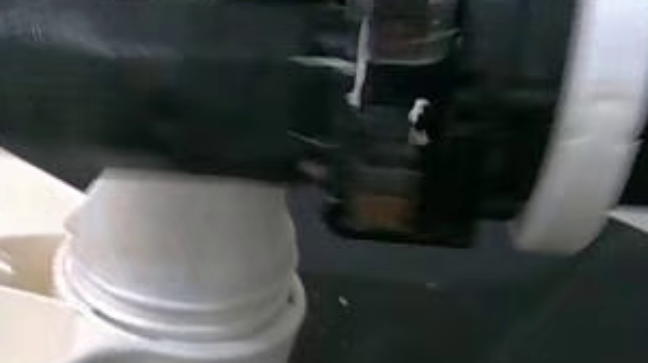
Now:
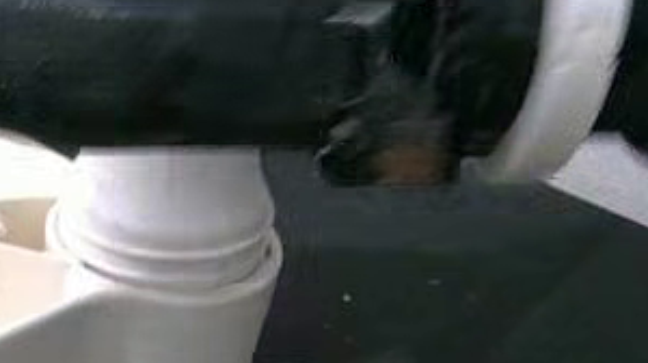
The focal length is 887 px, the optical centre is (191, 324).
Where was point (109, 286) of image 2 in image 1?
[120, 337]
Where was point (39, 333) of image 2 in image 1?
out of view
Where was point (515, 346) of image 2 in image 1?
out of view
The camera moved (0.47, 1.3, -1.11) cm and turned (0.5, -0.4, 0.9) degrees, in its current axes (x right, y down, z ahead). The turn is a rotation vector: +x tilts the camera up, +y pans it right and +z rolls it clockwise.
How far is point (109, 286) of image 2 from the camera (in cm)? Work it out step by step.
Same point in image 1: (120, 337)
Lens distortion: small
With the camera's turn undone = (120, 337) rotated by (-0.5, 0.4, -0.9) degrees = (126, 346)
Shift in y = 346 − 286 = 60 px
Pixels from centre = 346 − 324 = 22 px
Depth = (focal length × move down − pixels from centre × move ahead) / shift = (887 × 1.3 − 22 × (-1.11)) / 60 = (1153.1 − (-24.42)) / 60 = 1177.52 / 60 = 19.6 cm
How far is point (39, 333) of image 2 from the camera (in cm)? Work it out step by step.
Same point in image 1: out of view, so can't triangulate
Depth ≈ 18.8 cm
